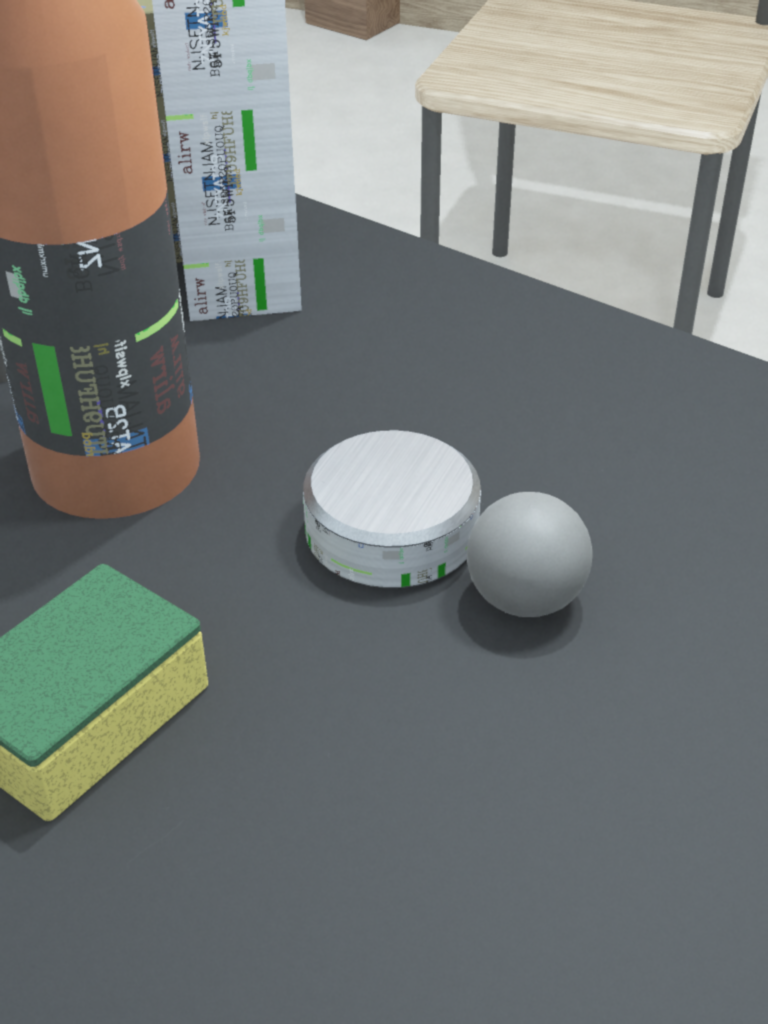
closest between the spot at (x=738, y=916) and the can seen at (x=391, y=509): The spot at (x=738, y=916).
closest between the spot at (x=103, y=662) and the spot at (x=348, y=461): The spot at (x=103, y=662).
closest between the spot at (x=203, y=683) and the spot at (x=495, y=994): The spot at (x=495, y=994).
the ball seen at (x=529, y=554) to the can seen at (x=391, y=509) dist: 7.6 cm.
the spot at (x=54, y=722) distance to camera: 51.5 cm.
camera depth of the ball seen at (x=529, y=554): 57.6 cm.
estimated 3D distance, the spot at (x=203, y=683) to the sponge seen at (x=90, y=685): 6.1 cm.
